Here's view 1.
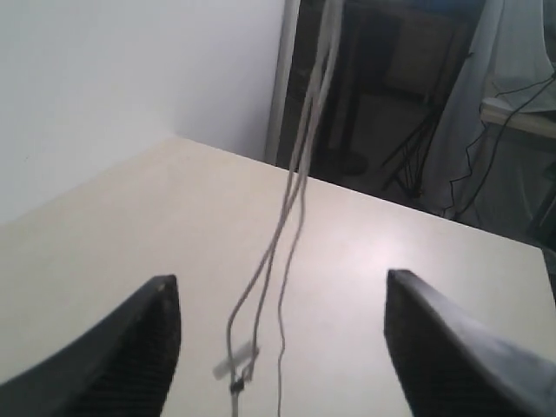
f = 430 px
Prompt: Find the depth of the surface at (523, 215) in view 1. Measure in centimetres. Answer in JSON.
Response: {"value_cm": 191.9}

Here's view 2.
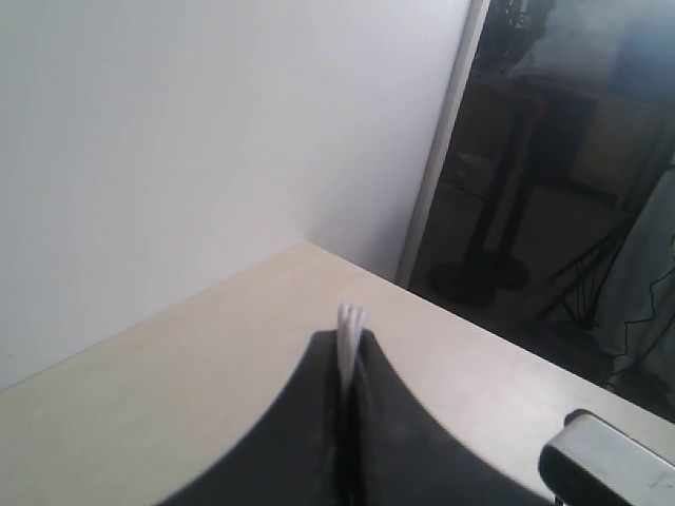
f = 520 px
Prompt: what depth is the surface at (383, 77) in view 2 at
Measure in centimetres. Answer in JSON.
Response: {"value_cm": 103.4}

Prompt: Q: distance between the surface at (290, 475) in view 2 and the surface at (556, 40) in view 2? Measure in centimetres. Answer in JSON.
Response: {"value_cm": 316.5}

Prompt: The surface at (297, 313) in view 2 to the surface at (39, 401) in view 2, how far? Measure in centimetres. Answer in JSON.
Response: {"value_cm": 36.1}

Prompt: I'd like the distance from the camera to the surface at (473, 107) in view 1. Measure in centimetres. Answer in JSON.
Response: {"value_cm": 188.7}

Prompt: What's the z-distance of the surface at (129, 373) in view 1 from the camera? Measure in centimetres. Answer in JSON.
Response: {"value_cm": 8.4}

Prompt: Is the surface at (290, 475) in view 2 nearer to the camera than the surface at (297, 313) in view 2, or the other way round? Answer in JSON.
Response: {"value": "surface at (290, 475) in view 2"}

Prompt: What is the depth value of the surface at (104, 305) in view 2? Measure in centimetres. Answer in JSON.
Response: {"value_cm": 66.5}

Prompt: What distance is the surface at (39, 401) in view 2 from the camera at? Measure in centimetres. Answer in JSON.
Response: {"value_cm": 59.2}

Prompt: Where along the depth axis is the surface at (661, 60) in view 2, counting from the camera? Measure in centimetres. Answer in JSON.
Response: {"value_cm": 256.4}

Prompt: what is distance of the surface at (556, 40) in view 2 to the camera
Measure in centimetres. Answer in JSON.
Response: {"value_cm": 280.7}

